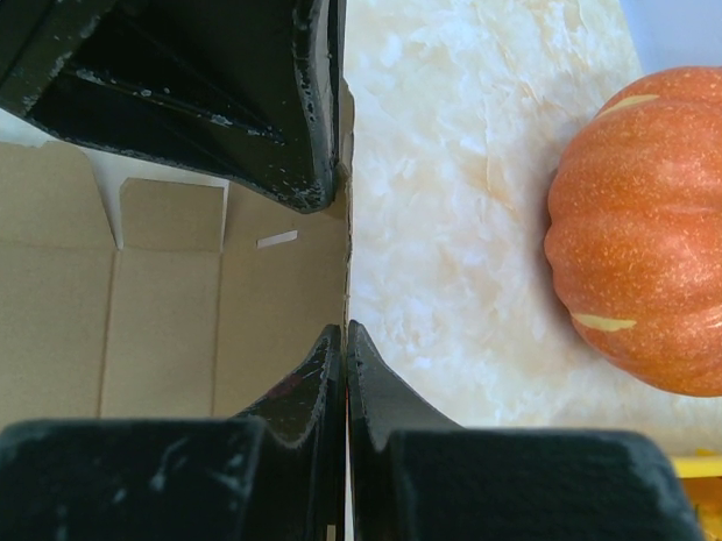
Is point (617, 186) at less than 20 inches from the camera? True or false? true
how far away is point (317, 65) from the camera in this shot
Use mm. about 86 millimetres
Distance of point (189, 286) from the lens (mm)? about 231 millimetres
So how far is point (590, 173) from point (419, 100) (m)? about 0.122 metres
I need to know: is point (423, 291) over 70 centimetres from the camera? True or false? false
